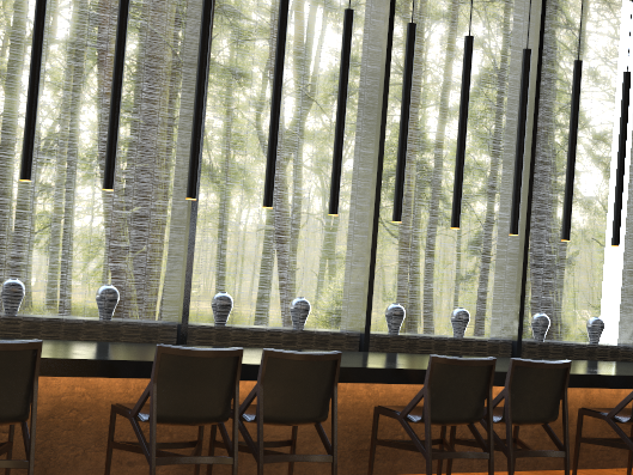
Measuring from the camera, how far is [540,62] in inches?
347

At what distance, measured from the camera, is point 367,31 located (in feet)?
26.3

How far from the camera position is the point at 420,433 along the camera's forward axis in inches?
266

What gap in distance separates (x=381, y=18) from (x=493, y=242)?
2.03 metres

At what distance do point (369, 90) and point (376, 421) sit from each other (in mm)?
2871

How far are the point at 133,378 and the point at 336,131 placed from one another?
1.94 m

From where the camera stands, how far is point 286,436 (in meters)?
6.25

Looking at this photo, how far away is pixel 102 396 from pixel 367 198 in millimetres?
3058

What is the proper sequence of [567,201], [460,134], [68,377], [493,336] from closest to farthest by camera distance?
[68,377]
[460,134]
[567,201]
[493,336]

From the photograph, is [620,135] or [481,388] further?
[620,135]

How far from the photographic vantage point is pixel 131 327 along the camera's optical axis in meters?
7.07

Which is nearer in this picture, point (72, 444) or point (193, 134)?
point (72, 444)

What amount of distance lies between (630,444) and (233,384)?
2.80 metres

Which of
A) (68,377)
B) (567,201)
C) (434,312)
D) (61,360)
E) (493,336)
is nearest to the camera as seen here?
(61,360)

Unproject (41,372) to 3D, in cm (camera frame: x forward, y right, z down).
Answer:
(515, -135, 66)

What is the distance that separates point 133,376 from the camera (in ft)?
17.7

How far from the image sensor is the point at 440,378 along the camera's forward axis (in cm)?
587

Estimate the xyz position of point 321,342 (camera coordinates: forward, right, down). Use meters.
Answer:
(7.85, 0.03, 0.78)

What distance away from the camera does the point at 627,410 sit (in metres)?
7.14

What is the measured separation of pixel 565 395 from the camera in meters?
6.34

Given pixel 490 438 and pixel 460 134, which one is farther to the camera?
pixel 460 134

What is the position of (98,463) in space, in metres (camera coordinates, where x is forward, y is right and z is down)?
(5.66, -1.17, 1.21)

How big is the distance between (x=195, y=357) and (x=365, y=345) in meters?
3.07
